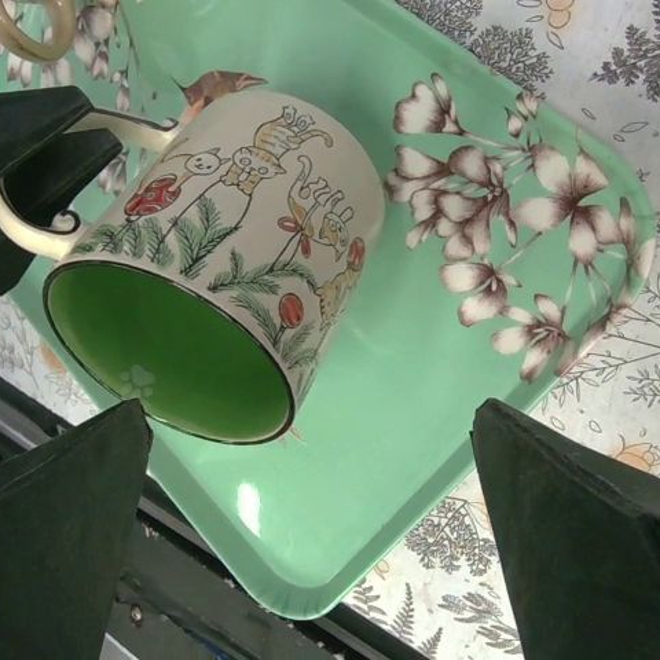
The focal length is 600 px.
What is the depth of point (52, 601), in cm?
9.5
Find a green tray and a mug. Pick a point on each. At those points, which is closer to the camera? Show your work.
Green tray: at (300, 505), depth ≈ 34.9 cm
Mug: at (198, 288), depth ≈ 18.1 cm
Depths: 18.1 < 34.9
Answer: mug
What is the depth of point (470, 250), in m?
0.27
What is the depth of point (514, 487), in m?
0.12
